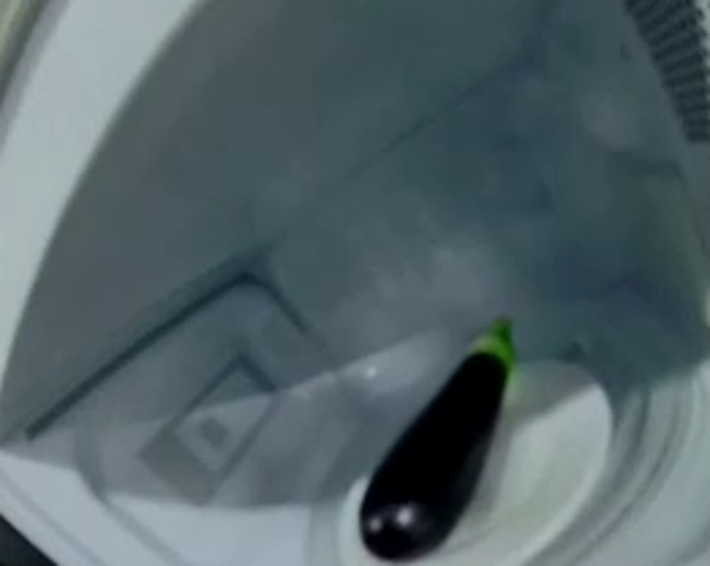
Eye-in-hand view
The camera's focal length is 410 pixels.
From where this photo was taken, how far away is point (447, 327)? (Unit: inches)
13.5in.
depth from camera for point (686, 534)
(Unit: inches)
3.3in.
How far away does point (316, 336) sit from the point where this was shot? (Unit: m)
0.395m.
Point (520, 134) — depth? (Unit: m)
0.271m.
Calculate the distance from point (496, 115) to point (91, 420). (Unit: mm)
309mm.
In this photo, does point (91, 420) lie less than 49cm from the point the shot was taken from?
Yep.
